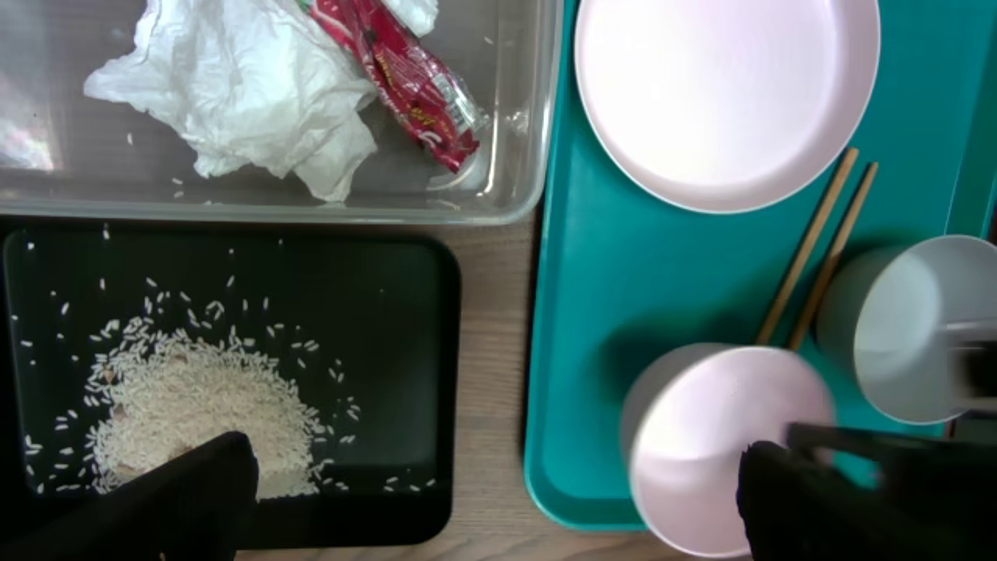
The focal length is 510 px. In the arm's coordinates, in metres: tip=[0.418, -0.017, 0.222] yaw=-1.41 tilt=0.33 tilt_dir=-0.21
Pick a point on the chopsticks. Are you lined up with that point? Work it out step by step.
Chopsticks: at (807, 248)
Going straight down, the gripper lands at: (453, 284)
Gap right in the picture ~ 0.236 m
Gap up in the picture ~ 0.023 m
Picture right, in the arm's axes = (cos(yaw), sin(yaw)) = (cos(-1.41), sin(-1.41)) = (0.160, -0.987)
Picture up, in the arm's axes = (-sin(yaw), cos(yaw)) = (0.987, 0.160)
Move = gap right * picture right + gap up * picture up = 0.236 * (0.160, -0.987) + 0.023 * (0.987, 0.160) = (0.060, -0.229) m
New position = tip + move = (0.418, -0.017) + (0.060, -0.229) = (0.478, -0.246) m
Length of the move = sqrt(0.060**2 + (-0.229)**2) = 0.237 m
Lined up (within 0.02 m)? 0.237 >= 0.02, so no
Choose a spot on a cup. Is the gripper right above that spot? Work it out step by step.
Cup: at (913, 326)
Going straight down, the gripper lands at: (453, 284)
Gap right in the picture ~ 0.322 m
Gap up in the picture ~ -0.033 m
Picture right, in the arm's axes = (cos(yaw), sin(yaw)) = (cos(-1.41), sin(-1.41)) = (0.160, -0.987)
Picture up, in the arm's axes = (-sin(yaw), cos(yaw)) = (0.987, 0.160)
Move = gap right * picture right + gap up * picture up = 0.322 * (0.160, -0.987) + (-0.033) * (0.987, 0.160) = (0.019, -0.323) m
New position = tip + move = (0.418, -0.017) + (0.019, -0.323) = (0.437, -0.340) m
Length of the move = sqrt(0.019**2 + (-0.323)**2) = 0.324 m
Lined up (within 0.02 m)? 0.324 >= 0.02, so no
